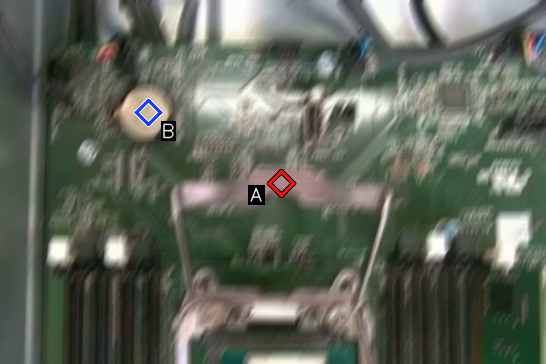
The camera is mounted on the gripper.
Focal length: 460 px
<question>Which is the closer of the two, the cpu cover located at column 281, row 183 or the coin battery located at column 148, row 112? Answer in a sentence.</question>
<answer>The nearer to the camera, of the cpu cover located at column 281, row 183 and the coin battery located at column 148, row 112, is the cpu cover.</answer>
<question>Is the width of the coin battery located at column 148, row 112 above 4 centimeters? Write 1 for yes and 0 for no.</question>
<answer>0</answer>
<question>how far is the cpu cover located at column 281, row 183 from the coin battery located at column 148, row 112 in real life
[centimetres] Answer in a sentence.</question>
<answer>Taking depth into account, the coin battery located at column 148, row 112 and the cpu cover located at column 281, row 183 are 8.1 centimeters apart.</answer>
